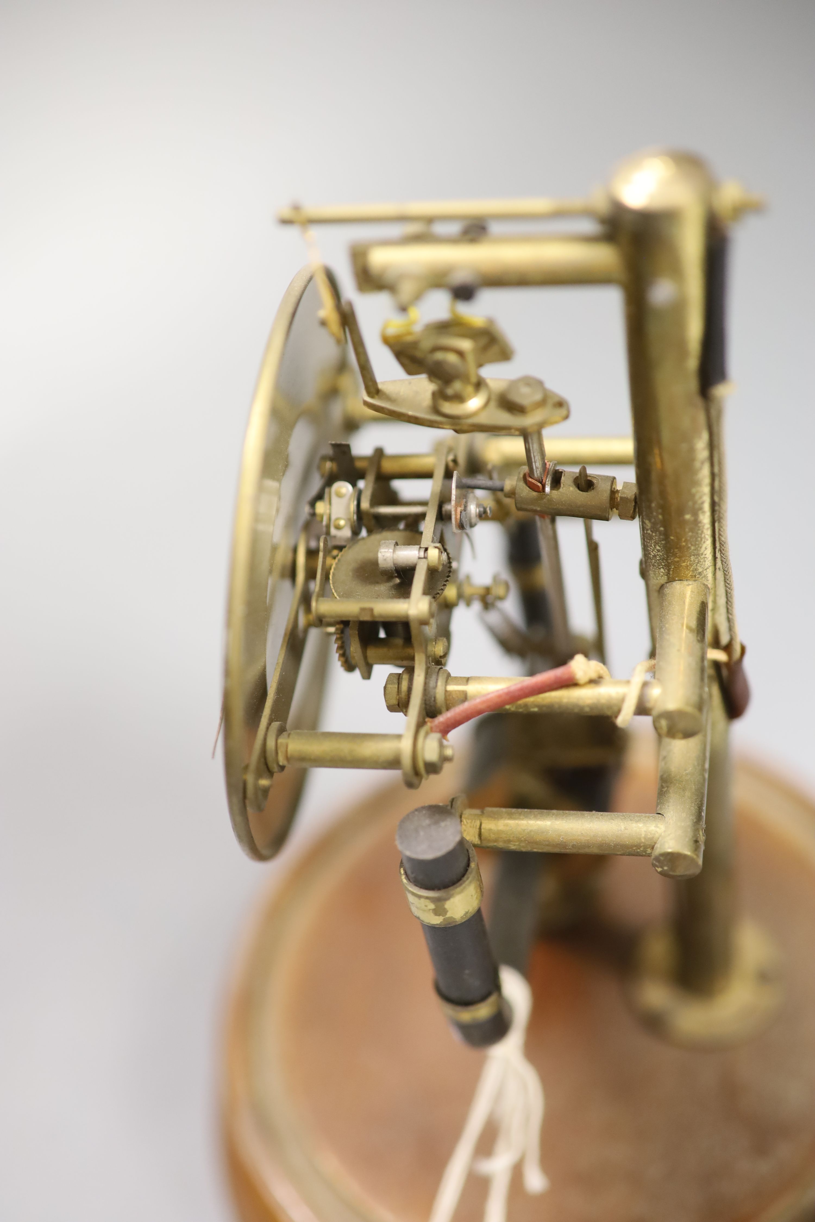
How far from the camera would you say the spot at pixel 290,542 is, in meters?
Estimated at 0.324 meters.
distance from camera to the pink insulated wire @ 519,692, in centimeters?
Somewhere near 29.3 centimeters.
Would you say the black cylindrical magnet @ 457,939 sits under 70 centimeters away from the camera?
Yes
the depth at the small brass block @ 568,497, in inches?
It's about 12.1 inches away.
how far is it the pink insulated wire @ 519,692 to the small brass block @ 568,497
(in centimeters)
I'd say 3.5 centimeters.
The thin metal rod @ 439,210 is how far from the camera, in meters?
Around 0.278 meters.
